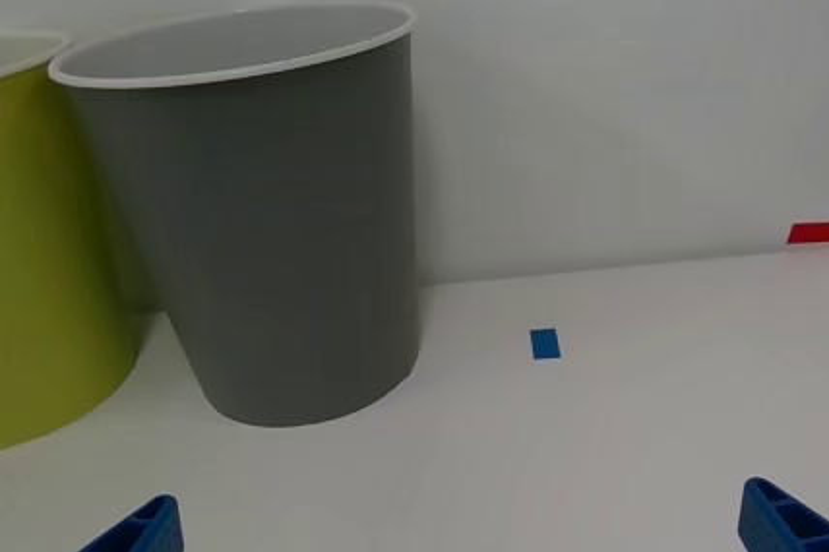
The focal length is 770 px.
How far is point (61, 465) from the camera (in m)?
0.507
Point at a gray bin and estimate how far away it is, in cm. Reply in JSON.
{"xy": [270, 221], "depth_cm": 42.5}
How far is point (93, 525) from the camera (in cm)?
45.0
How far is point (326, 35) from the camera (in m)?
0.527
